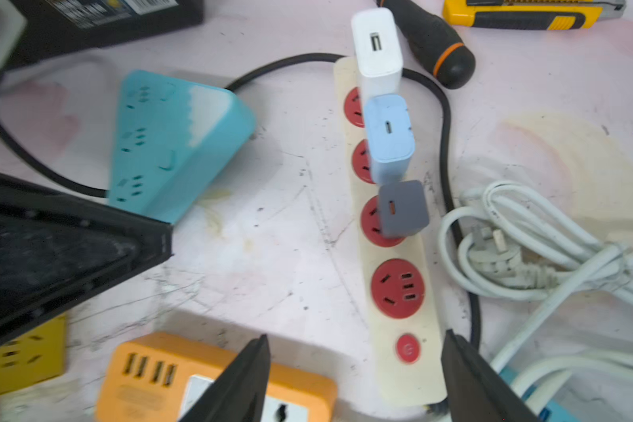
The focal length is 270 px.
Were the photo reflected across its vertical midline, where would the screwdriver at x=425, y=33 end up, right or left?

Left.

If you covered the right half of this photo with your hand, would most of the power strip at x=412, y=377 still be visible?

No.

If you pull the screwdriver at x=425, y=33 toward the centre of the photo, on which side of it are you, right or left?

Left.

